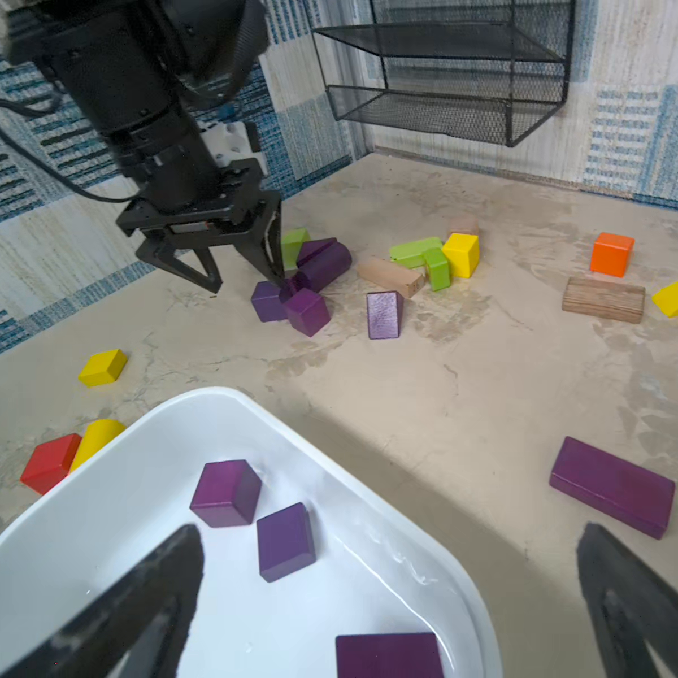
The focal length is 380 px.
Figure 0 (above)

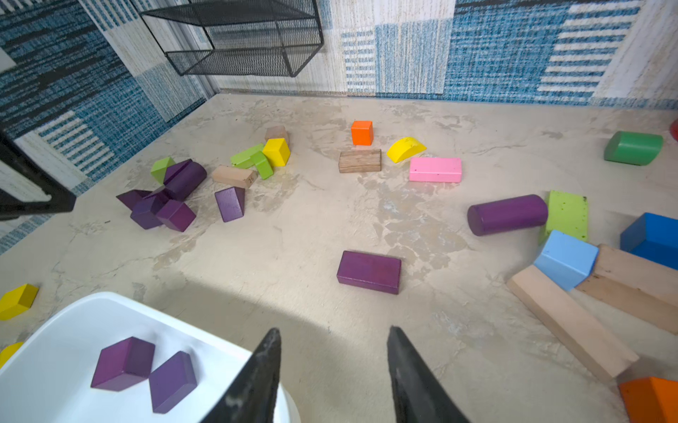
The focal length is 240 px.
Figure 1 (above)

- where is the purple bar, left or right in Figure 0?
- right
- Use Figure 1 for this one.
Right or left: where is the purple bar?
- left
